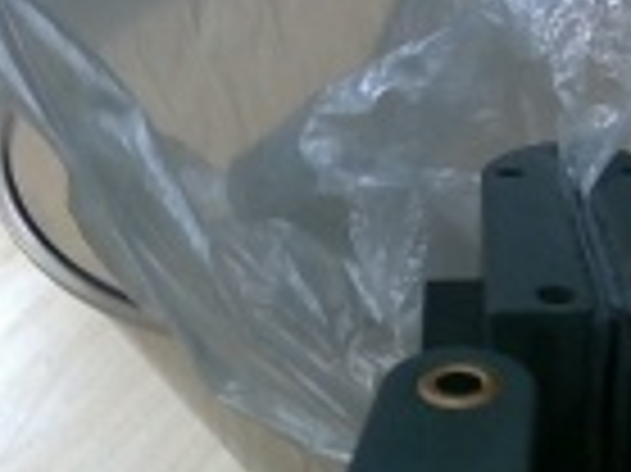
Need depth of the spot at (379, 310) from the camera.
14.0cm
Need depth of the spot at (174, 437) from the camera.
34.0cm
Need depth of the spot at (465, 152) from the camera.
13.6cm
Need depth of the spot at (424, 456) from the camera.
6.6cm
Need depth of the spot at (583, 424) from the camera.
8.1cm
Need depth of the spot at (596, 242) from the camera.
9.2cm
